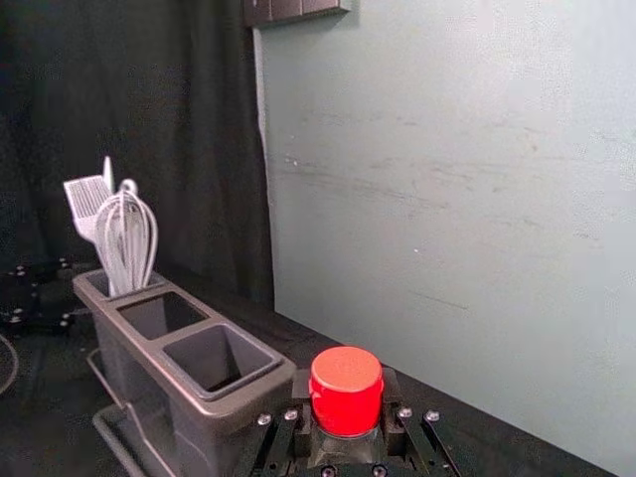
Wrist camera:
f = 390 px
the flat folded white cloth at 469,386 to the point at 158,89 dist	Not in this picture.
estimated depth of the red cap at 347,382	5.1 inches.
